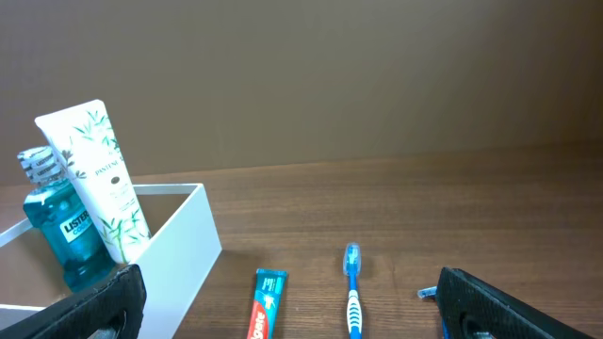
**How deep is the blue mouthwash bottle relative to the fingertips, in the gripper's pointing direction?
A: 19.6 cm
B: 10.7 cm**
A: 19.6 cm

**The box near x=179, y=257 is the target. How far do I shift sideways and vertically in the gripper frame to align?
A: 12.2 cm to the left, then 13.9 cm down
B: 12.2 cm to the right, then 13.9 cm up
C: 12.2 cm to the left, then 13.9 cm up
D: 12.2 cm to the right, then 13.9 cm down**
A: 12.2 cm to the left, then 13.9 cm down

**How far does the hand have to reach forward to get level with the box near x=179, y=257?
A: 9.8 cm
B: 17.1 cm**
B: 17.1 cm

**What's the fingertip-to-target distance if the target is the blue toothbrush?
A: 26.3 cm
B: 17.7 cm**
A: 26.3 cm

